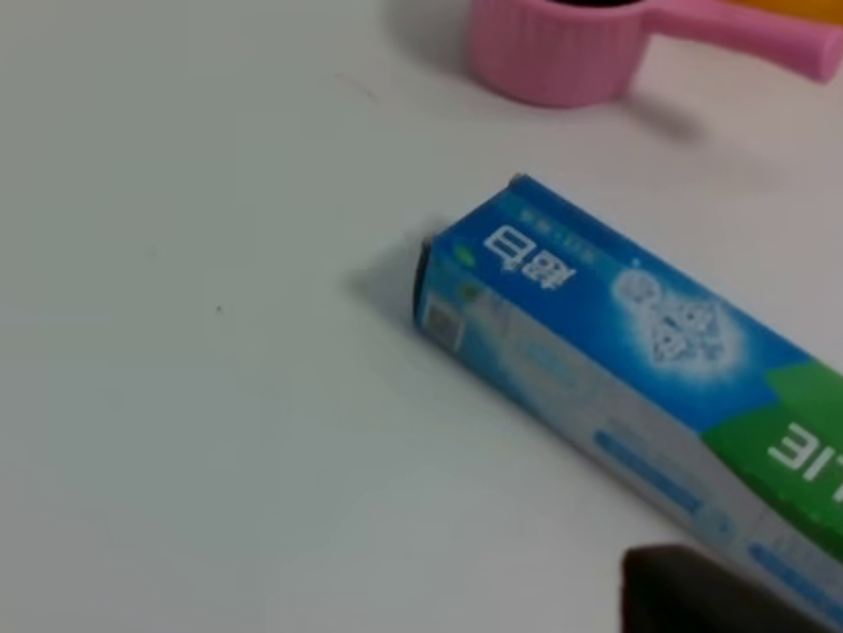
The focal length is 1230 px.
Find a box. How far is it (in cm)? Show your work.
Location: (737, 433)
Edges: (635, 484), (748, 314)
Apparent span = √((748 - 635)² + (484 - 314)²) = 204 px
True span ≈ 7.0 cm
Distance = focal length · true span / apparent span = 1230 · 7.0 / 204 = 42.2 cm
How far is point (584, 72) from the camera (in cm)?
53.9
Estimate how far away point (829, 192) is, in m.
0.53
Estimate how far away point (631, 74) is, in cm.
55.6
